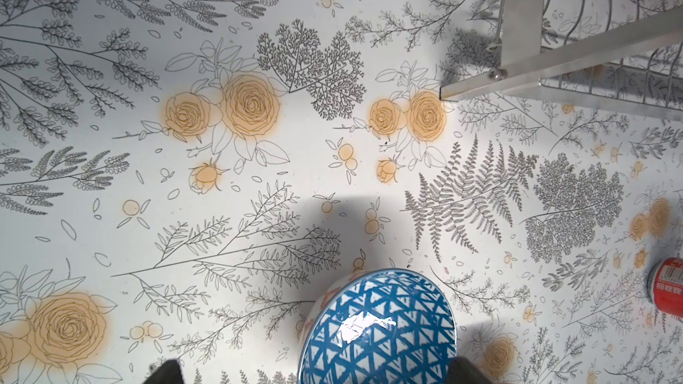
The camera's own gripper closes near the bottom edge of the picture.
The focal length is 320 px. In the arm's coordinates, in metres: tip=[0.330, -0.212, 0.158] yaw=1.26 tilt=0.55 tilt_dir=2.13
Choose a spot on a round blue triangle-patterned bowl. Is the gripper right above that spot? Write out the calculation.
Round blue triangle-patterned bowl: at (380, 348)
Where the gripper would land: (239, 258)
Gap right in the picture ≈ 0.107 m
Gap up in the picture ≈ -0.076 m
Picture right, in the arm's axes = (cos(yaw), sin(yaw)) = (cos(1.26), sin(1.26)) = (0.306, 0.952)
Picture up, in the arm's axes = (-sin(yaw), cos(yaw)) = (-0.952, 0.306)
Move = gap right * picture right + gap up * picture up = 0.107 * (0.306, 0.952) + (-0.076) * (-0.952, 0.306) = (0.105, 0.079) m
New position = tip + move = (0.330, -0.212) + (0.105, 0.079) = (0.435, -0.133) m
Distance to move = sqrt(0.105^2 + 0.079^2) = 0.131 m
Lined up (within 0.02 m)? 0.131 >= 0.02, so no
